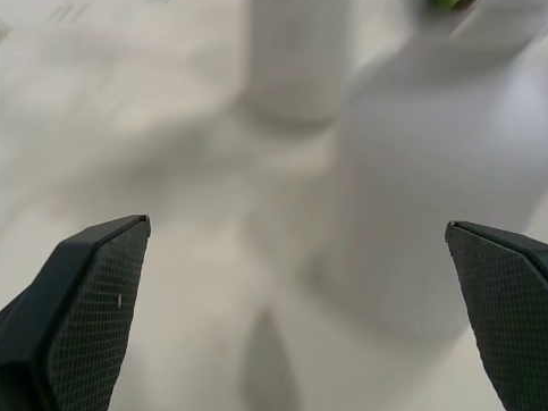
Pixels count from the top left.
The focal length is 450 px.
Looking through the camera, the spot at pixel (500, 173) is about 13.5 centimeters away.
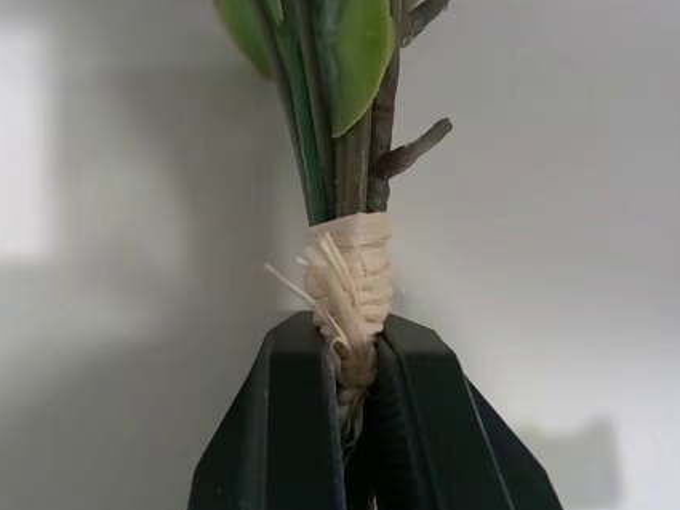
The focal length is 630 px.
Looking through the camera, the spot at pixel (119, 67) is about 11.9 centimeters away.
